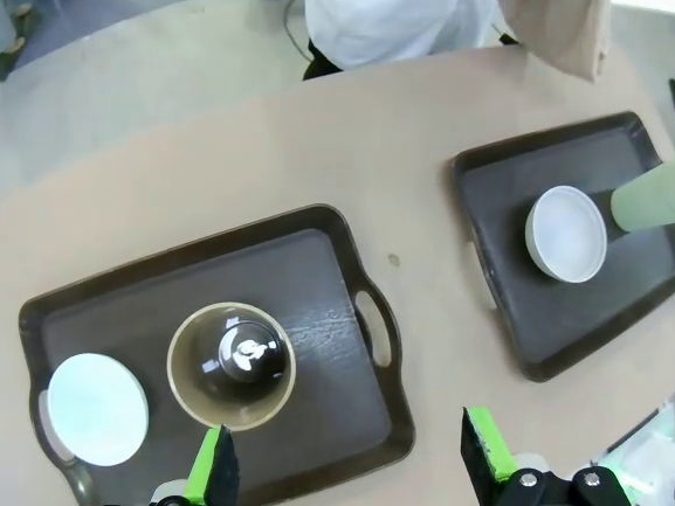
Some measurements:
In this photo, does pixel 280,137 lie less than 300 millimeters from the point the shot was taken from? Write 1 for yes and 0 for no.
0
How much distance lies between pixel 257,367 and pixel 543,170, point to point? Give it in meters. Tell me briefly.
Pixel 257,367 and pixel 543,170 are 0.433 meters apart.
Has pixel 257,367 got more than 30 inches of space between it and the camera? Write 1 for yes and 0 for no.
0
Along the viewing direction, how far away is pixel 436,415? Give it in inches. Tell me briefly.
Pixel 436,415 sits 17.7 inches from the camera.
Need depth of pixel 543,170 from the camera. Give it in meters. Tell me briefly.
Pixel 543,170 sits 0.515 meters from the camera.
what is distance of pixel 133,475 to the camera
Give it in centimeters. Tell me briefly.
In this image, the depth of pixel 133,475 is roughly 38.9 centimeters.
